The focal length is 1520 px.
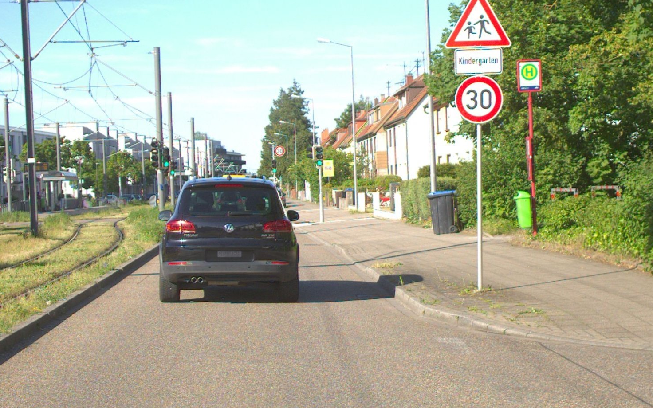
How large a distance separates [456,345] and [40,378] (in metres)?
4.19

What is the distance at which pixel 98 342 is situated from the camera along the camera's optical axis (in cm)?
1509

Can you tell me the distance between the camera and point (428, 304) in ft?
59.9

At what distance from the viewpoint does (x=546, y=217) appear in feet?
97.9

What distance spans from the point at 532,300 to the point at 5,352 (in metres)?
6.79

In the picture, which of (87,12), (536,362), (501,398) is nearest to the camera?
(501,398)

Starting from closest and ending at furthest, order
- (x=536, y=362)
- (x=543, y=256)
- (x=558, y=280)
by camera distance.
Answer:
(x=536, y=362)
(x=558, y=280)
(x=543, y=256)

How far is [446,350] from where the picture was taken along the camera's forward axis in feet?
46.2

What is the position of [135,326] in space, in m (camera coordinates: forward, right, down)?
(16.70, -2.10, 1.34)

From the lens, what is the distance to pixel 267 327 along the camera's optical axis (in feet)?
54.1

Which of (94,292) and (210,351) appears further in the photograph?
(94,292)

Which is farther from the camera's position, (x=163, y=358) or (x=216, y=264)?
(x=216, y=264)

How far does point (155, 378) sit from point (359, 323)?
5035 millimetres

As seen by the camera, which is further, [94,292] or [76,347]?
[94,292]

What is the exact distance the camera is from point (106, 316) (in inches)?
706

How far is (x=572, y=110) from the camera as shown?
36239 millimetres

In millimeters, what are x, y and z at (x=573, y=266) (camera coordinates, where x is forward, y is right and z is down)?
(22758, 3691, 925)

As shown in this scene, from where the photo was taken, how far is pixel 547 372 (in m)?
12.4

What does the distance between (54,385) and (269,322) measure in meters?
5.62

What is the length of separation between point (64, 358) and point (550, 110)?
23009 mm

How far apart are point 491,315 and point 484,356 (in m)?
2.86

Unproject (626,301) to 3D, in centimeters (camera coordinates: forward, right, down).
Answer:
(1719, 338, 109)

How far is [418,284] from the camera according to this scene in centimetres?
2148
